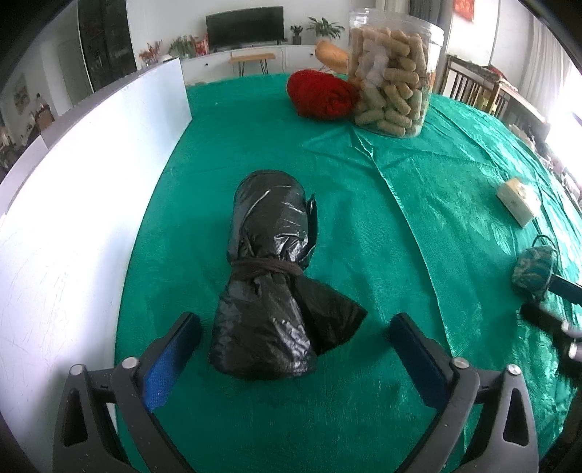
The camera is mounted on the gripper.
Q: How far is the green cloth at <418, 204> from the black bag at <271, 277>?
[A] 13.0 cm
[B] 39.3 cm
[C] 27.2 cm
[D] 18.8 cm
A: A
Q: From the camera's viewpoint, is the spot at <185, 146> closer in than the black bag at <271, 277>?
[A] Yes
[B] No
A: B
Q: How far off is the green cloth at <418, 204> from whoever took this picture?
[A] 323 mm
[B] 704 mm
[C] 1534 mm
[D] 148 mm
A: D
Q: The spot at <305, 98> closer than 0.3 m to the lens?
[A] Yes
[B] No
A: A
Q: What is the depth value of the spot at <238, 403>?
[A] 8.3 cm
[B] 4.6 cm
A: A
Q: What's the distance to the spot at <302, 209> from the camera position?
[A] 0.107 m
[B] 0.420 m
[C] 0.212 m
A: A
